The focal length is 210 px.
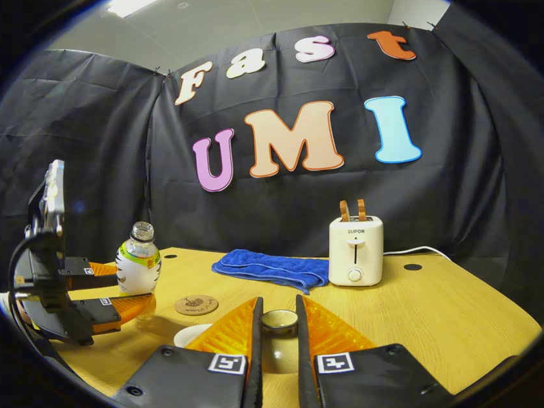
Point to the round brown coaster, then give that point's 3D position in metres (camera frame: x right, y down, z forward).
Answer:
(195,304), at (-0.162, 0.236, 0.365)

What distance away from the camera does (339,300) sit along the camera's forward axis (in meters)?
0.369

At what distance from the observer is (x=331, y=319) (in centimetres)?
9.8

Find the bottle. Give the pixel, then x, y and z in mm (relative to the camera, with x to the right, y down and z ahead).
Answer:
(139, 268), at (-160, 86, 199)

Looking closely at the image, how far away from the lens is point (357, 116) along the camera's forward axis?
66.8 cm

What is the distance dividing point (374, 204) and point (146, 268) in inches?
26.64

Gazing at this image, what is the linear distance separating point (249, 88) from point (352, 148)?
2.054 ft

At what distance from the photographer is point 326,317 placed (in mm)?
101

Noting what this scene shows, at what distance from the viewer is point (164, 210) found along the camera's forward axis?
112.7 centimetres

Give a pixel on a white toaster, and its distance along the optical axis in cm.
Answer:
(356, 250), 40.7 cm

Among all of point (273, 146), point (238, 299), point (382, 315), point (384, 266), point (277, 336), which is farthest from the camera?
point (273, 146)

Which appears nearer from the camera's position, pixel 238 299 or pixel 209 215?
pixel 238 299

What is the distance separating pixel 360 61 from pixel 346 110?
320 mm

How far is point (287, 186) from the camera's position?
31.71 inches

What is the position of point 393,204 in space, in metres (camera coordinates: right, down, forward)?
(0.406, 0.001, 0.609)

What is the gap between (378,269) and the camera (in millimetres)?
396

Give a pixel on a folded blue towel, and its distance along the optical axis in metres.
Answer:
[271, 270], 0.527 metres

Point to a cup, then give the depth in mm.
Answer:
(279, 343), 90 mm

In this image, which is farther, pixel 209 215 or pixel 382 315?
pixel 209 215

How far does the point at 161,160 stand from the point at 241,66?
0.805m

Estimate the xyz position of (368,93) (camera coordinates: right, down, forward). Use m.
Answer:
(0.371, -0.494, 0.638)

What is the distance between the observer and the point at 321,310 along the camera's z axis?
11.0 centimetres

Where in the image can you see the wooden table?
(448, 320)
